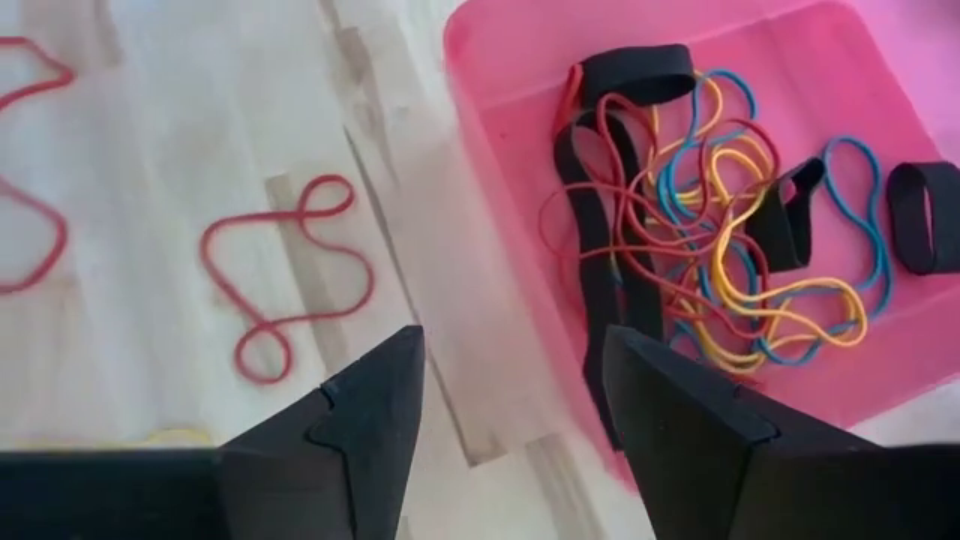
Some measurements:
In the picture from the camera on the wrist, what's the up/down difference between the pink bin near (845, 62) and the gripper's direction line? Up: 6.9 cm
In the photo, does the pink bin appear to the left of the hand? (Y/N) N
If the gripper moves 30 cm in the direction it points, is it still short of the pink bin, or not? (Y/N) N
